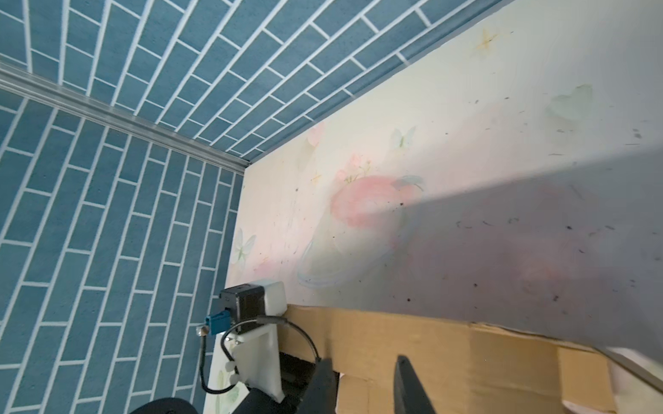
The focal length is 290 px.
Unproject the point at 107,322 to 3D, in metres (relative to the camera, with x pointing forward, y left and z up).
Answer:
(0.633, 0.449, -0.219)

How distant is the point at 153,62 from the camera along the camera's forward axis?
543 mm

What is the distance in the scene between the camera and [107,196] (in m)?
0.672

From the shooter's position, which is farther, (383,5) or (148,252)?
(148,252)

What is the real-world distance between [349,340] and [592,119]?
0.274m

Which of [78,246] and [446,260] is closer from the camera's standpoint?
[446,260]

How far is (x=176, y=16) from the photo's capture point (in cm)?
44.9

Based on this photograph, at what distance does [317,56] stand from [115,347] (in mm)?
667

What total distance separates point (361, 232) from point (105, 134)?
63.2cm

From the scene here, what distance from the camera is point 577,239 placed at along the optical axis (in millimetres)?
223

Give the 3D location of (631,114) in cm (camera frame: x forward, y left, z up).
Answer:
(21.4, -24.8, 7.3)

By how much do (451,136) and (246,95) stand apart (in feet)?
1.403

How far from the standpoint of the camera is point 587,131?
0.235 meters

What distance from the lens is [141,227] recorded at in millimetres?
701

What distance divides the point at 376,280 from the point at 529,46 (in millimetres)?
310

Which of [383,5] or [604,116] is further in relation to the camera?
[383,5]

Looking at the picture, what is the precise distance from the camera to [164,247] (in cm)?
72.3

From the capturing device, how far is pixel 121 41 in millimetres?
507

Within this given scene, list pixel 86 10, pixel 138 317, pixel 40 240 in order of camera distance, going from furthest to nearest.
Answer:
pixel 138 317 → pixel 40 240 → pixel 86 10

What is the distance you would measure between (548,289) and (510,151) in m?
0.131

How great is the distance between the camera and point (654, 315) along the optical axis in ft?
0.586

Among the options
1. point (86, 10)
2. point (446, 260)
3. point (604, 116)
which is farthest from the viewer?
point (86, 10)

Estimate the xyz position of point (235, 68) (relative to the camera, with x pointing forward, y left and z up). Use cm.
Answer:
(53.0, 16.7, 23.0)
